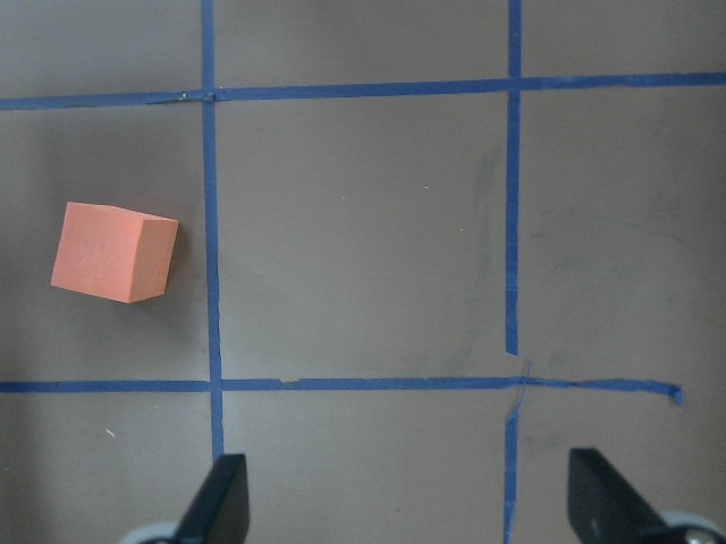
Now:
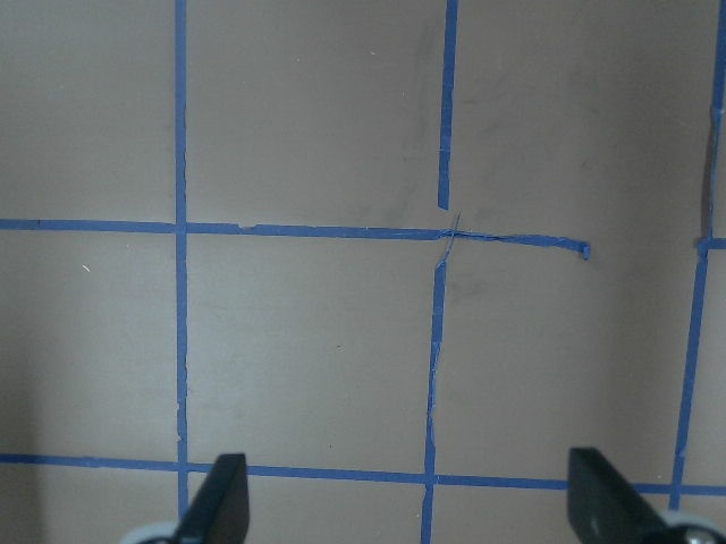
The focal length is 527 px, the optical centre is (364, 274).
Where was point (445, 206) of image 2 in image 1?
[514, 351]
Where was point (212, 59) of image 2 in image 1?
[245, 200]
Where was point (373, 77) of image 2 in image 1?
[427, 213]
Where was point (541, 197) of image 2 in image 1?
[623, 337]
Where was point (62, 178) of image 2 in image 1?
[81, 335]
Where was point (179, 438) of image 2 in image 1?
out of view
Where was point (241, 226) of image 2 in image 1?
[283, 381]
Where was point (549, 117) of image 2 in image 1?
[628, 248]
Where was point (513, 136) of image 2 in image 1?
[588, 271]
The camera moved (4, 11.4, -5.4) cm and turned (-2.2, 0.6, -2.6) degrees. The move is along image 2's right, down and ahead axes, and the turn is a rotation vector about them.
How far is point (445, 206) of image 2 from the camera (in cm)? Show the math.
In image 1: (514, 351)
Lens distortion: small
Without the rotation = (514, 351) rotated by (2.2, -0.6, 2.6) degrees = (504, 337)
Parallax in y = 337 − 206 = 131 px
Pixels from centre = 337 − 274 = 63 px
Depth = (focal length × move down − pixels from centre × move ahead) / parallax = (527 × 11.4 − 63 × (-5.4)) / 131 = (6007.8 − (-340.2)) / 131 = 6348 / 131 = 48.5 cm
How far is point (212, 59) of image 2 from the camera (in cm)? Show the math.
In image 1: (245, 200)
Lens distortion: small
Without the rotation = (245, 200) rotated by (2.2, -0.6, 2.6) degrees = (242, 174)
Parallax in y = 174 − 59 = 115 px
Pixels from centre = 174 − 274 = -100 px
Depth = (focal length × move down − pixels from centre × move ahead) / parallax = (527 × 11.4 − (-100) × (-5.4)) / 115 = (6007.8 − 540) / 115 = 5467.8 / 115 = 47.5 cm
